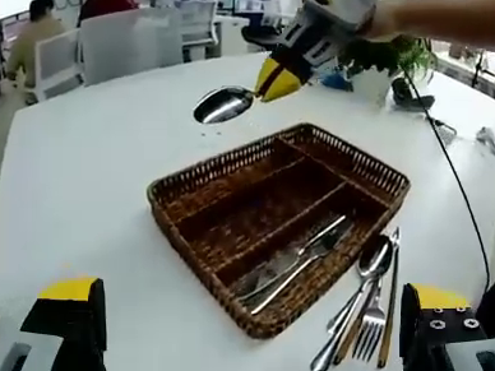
1. The length of the spoon at 222,105 is what?
6.8 centimetres, roughly.
2. Which one's nearer, the bench at 88,194 or the basket at 214,251?
The closer one is the basket.
